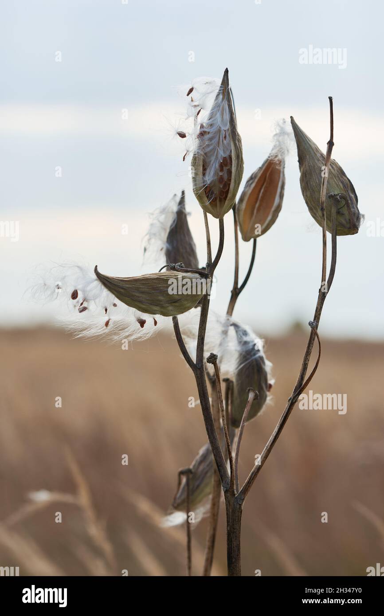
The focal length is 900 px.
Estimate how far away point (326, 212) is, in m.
0.565
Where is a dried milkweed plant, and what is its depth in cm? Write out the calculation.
Position in the image: (192, 313)
Opposite edges: (188, 571), (225, 72)
Size in pixels = √((225 - 188)² + (571 - 72)²) = 500 px
True size ≈ 31.1 cm
Distance = focal length · true size / size in pixels = 900 · 31.1 / 500 = 56.0 cm
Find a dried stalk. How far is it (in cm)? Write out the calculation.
Position in the image: (314, 325)
Opposite edges: (243, 500), (329, 96)
Size in pixels = √((329 - 243)² + (500 - 96)²) = 413 px
True size ≈ 25.1 cm
Distance = focal length · true size / size in pixels = 900 · 25.1 / 413 = 54.7 cm
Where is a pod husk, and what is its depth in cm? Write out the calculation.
Position in the image: (234, 167)
Opposite edges: (213, 216), (227, 68)
Size in pixels = √((227 - 213)² + (216 - 68)²) = 149 px
True size ≈ 9.0 cm
Distance = focal length · true size / size in pixels = 900 · 9.0 / 149 = 54.4 cm
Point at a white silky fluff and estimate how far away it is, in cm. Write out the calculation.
Position in the image: (94, 305)
Opposite edges: (35, 275), (150, 336)
Size in pixels = √((150 - 35)² + (336 - 275)²) = 130 px
True size ≈ 8.0 cm
Distance = focal length · true size / size in pixels = 900 · 8.0 / 130 = 55.4 cm
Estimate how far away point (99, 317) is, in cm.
55.3
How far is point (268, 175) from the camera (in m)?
0.617
